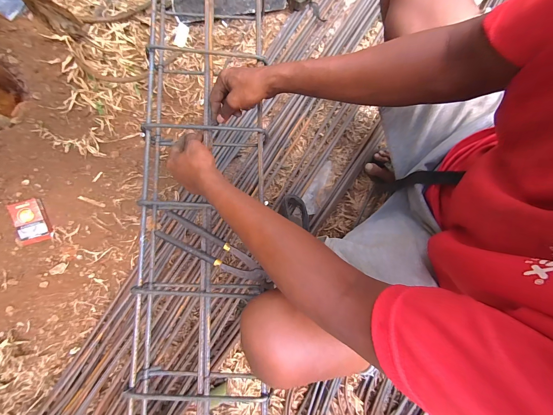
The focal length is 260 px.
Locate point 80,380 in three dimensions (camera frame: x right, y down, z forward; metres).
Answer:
(-0.459, 0.406, 0.600)

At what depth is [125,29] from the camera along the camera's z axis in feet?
2.437

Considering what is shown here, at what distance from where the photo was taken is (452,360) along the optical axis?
160 millimetres

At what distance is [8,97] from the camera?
22.86 inches

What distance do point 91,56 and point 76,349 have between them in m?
0.739

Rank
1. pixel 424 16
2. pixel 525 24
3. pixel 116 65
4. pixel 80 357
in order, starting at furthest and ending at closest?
1. pixel 116 65
2. pixel 80 357
3. pixel 424 16
4. pixel 525 24

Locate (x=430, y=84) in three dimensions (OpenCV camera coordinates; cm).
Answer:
(20.3, -16.2, 33.8)

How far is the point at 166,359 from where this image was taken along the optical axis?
0.659 meters

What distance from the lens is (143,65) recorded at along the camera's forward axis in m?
0.740

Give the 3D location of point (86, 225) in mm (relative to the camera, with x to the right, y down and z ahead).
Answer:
(-472, 45, 637)

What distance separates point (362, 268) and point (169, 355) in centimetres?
59.8

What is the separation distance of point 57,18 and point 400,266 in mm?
775

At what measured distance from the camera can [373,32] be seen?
85.3cm

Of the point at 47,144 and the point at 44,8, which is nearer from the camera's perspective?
the point at 44,8

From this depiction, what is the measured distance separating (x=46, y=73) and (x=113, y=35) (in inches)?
8.21

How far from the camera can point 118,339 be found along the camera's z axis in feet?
2.075

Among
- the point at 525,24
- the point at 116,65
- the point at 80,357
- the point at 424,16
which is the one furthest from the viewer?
the point at 116,65

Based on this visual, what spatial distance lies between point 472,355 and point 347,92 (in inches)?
13.86

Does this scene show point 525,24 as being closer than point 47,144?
Yes

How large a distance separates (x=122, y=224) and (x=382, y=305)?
673mm

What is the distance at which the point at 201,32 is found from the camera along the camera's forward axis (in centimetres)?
84.0

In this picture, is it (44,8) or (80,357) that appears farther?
(80,357)

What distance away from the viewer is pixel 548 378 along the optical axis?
128 millimetres
